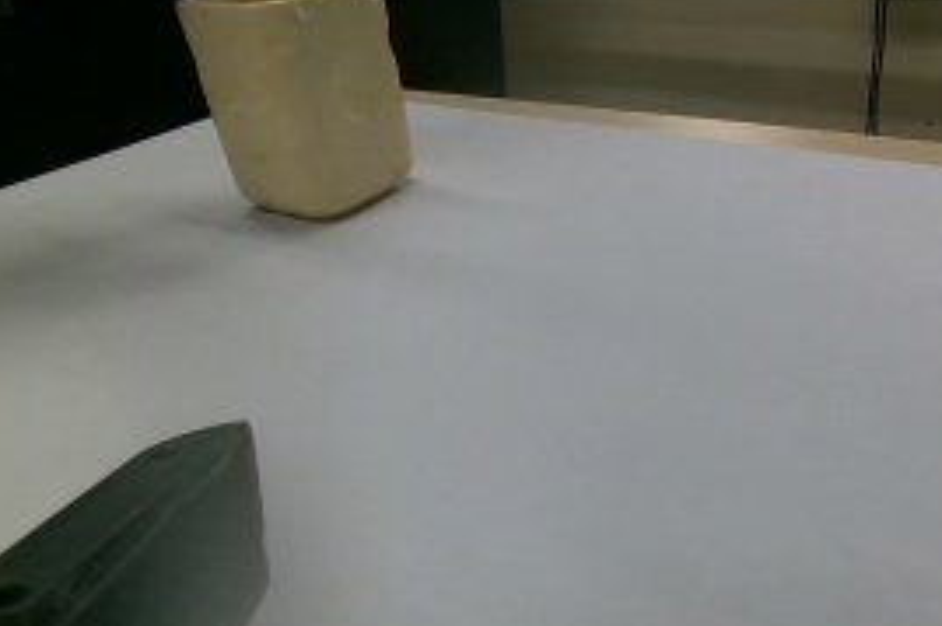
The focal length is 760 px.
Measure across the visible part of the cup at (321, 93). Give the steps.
True size ≈ 9.5 cm
Opposite edges: (215, 116), (396, 78)
Size in pixels = √((396 - 215)² + (116 - 78)²) = 185 px
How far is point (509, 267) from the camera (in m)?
0.34
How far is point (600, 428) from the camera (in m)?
0.24
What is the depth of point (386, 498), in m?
0.23
